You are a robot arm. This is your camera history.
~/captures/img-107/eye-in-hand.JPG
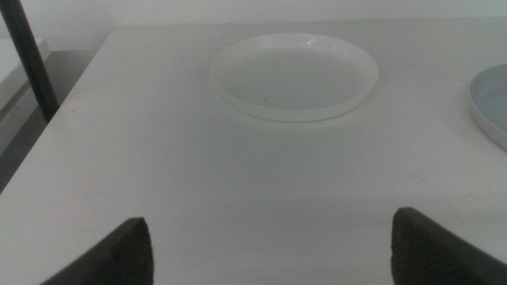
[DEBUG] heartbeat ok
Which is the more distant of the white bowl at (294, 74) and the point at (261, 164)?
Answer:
the white bowl at (294, 74)
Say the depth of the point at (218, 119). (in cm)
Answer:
39.6 cm
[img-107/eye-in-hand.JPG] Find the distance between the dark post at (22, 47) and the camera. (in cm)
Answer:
38.1 cm
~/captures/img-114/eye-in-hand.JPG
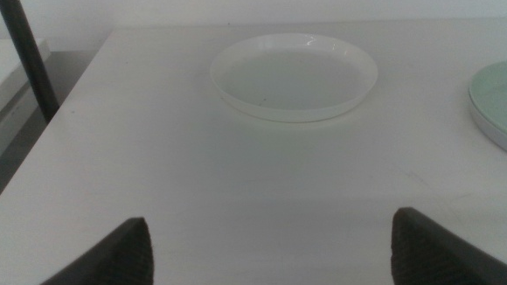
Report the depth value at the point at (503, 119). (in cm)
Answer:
37.9 cm
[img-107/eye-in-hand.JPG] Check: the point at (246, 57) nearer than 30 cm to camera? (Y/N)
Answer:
N
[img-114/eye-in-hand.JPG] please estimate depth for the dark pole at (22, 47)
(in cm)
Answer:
38.2 cm
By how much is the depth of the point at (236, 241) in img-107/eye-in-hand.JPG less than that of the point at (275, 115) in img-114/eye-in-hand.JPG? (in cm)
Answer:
10.7 cm
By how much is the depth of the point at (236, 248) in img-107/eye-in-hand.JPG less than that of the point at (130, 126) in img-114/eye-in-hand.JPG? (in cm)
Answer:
12.3 cm
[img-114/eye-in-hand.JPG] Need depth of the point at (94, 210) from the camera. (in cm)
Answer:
30.4 cm
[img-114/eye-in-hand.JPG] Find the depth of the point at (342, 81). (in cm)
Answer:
44.8 cm
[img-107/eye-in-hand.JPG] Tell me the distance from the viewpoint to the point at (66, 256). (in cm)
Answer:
27.1 cm
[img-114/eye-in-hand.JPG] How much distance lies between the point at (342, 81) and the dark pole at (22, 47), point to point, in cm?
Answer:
32.8 cm
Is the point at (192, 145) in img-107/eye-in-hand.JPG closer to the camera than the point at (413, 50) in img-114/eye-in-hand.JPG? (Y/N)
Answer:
Y
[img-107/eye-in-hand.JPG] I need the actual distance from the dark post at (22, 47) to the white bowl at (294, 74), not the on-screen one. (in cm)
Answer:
28.0 cm
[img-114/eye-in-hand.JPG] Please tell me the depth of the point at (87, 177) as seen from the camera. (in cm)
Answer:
33.4 cm
